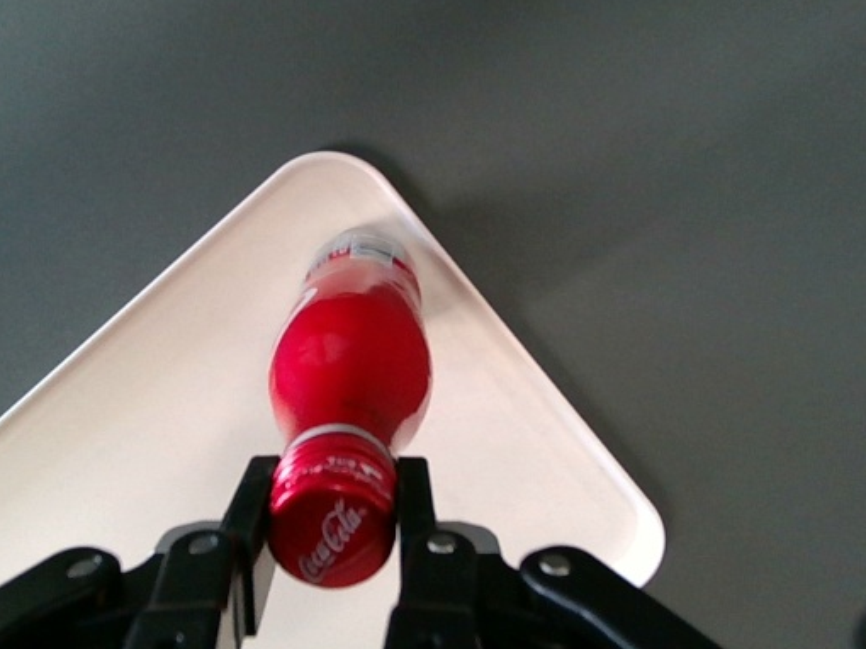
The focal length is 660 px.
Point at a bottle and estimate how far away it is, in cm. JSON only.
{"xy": [350, 369], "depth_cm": 16.8}
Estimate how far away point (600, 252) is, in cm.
29.3
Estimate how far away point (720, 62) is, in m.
0.28
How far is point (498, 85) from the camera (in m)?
0.28
